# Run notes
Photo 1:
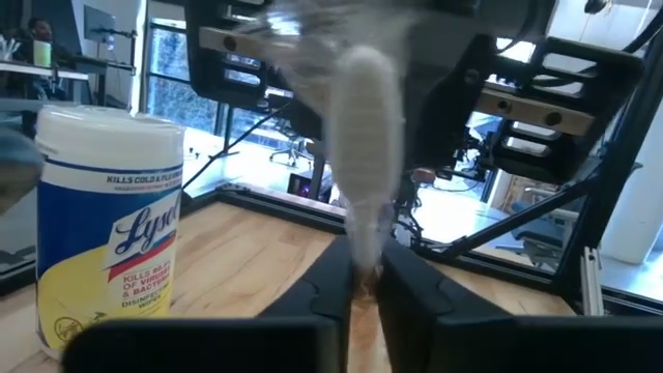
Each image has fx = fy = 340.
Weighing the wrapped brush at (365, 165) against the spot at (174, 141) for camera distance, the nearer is the wrapped brush at (365, 165).
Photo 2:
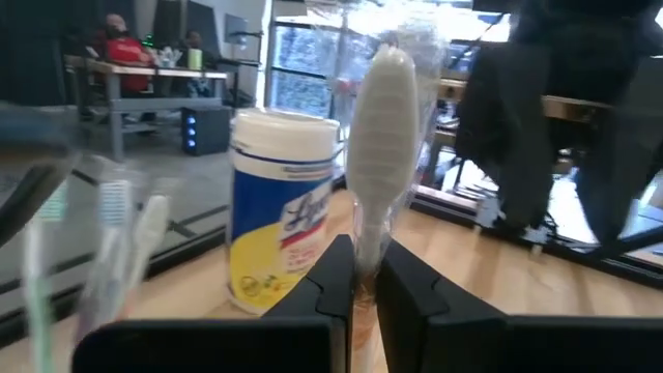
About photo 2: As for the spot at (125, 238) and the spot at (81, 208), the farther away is the spot at (81, 208).
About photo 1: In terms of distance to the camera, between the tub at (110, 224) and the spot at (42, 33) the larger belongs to the spot at (42, 33).
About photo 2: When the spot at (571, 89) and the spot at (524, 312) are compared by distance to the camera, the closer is the spot at (571, 89).
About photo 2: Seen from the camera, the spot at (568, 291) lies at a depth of 0.505 m.
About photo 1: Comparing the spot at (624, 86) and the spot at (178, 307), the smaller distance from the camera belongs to the spot at (624, 86).
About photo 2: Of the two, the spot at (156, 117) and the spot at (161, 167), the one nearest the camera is the spot at (161, 167).
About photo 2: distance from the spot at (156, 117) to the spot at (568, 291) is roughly 4.351 m
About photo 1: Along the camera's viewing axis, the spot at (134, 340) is 0.035 m out.
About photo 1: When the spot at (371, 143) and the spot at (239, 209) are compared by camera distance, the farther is the spot at (239, 209).
